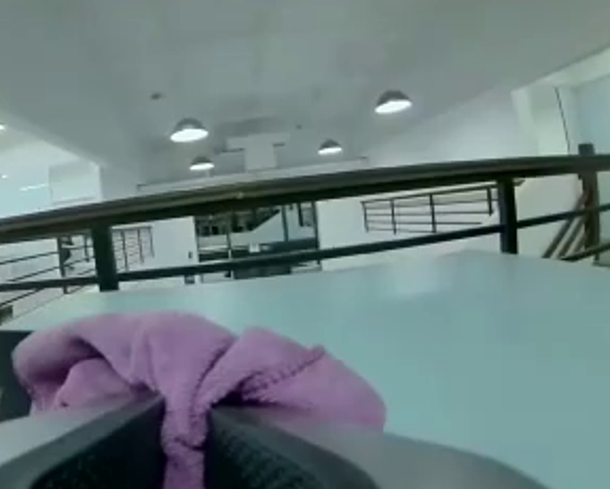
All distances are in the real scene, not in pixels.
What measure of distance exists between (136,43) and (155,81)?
799 millimetres

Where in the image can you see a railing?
(350, 197)

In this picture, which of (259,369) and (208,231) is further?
(208,231)

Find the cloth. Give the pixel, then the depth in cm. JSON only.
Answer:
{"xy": [191, 367], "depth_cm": 9.4}

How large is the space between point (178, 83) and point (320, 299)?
181.58 inches

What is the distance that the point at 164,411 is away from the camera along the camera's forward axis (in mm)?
88

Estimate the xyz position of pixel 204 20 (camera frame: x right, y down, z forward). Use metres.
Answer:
(-0.986, -2.650, 3.155)

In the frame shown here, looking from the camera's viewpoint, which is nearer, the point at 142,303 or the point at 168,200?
the point at 142,303

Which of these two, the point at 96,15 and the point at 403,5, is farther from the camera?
the point at 403,5

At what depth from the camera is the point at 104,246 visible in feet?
2.67

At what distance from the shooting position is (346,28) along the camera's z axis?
377.6 centimetres

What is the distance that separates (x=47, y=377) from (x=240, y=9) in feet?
13.60

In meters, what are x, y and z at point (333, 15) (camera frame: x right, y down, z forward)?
(0.523, -2.720, 3.539)

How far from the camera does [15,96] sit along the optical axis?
195.5cm

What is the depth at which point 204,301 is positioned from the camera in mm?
639

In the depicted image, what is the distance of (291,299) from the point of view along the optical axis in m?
0.63

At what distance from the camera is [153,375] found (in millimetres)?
92

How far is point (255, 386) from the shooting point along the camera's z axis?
0.309 ft

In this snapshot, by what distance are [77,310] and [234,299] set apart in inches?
13.88
